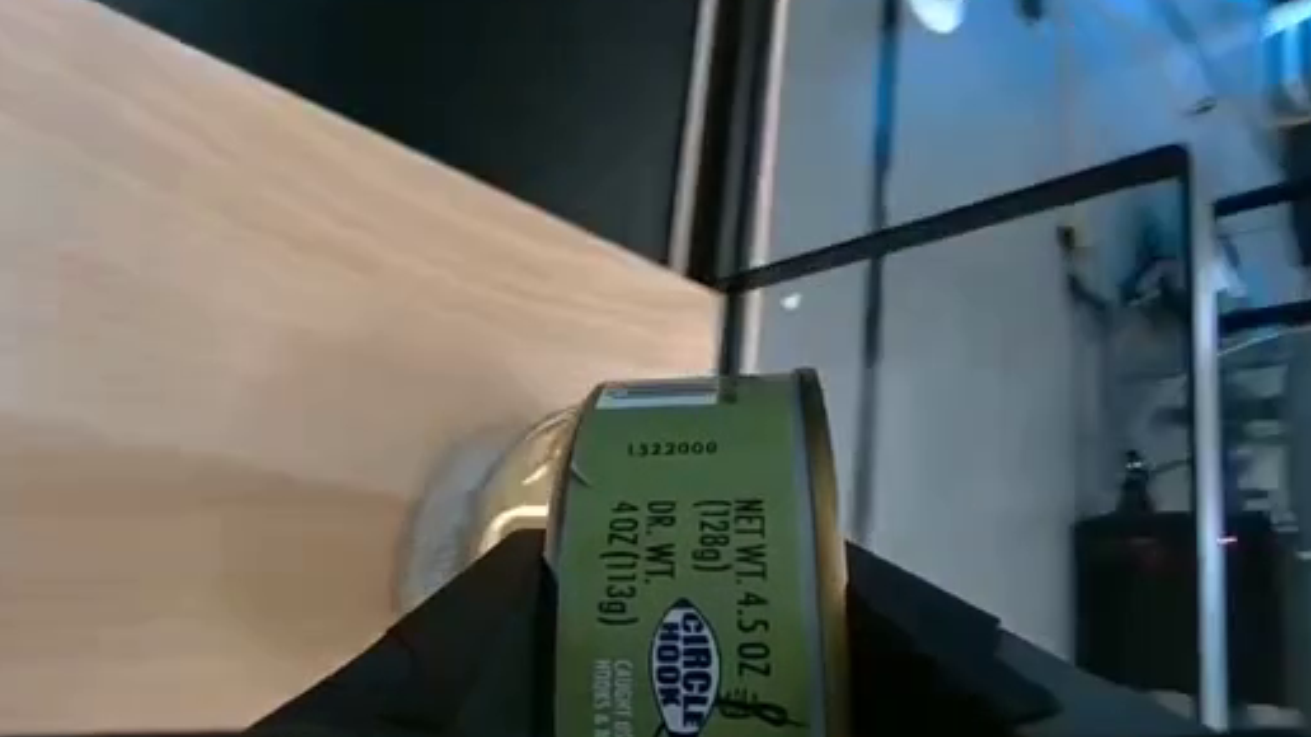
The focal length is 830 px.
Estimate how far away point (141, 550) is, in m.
0.161
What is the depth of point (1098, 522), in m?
2.438
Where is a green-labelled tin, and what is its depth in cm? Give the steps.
Location: (702, 608)
Opposite edges: (552, 623), (821, 623)
Span in the image = 821 − 552 = 269 px
Physical span ≈ 2.7 cm
Depth = focal length × physical span / span in the image = 830 × 2.7 / 269 = 8.3 cm
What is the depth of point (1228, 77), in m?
3.461
